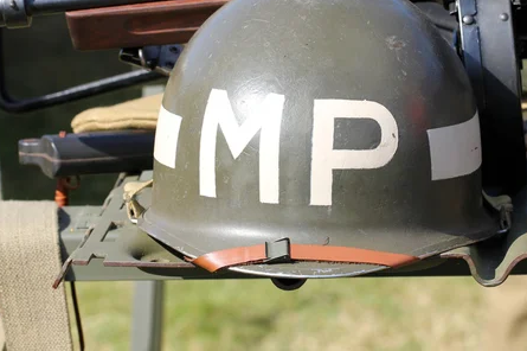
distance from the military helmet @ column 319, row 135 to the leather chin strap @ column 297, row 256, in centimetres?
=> 8.3 cm
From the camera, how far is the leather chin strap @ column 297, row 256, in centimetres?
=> 100.9 cm
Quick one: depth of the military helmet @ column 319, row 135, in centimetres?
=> 101.5 cm
